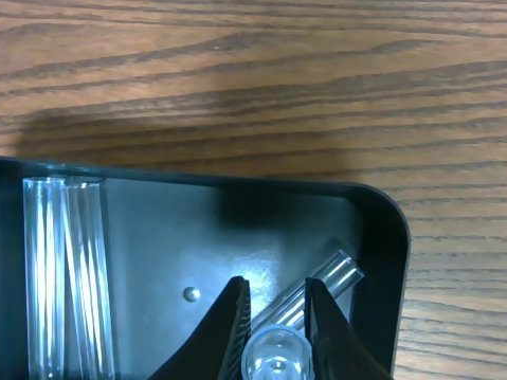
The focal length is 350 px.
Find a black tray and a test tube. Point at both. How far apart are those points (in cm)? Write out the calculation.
Black tray: pixel (204, 228), depth ≈ 17.4 cm
Test tube: pixel (43, 188), depth ≈ 16.5 cm
Offset across the image ≈ 7.8 cm
Depth offset = 17.4 - 16.5 = 0.9 cm
Distance = √(offset across the image² + depth offset²) = √(7.8² + 0.9²) = 7.9 cm
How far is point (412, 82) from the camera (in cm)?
16.4
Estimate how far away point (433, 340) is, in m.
0.176
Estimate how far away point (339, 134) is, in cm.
16.8
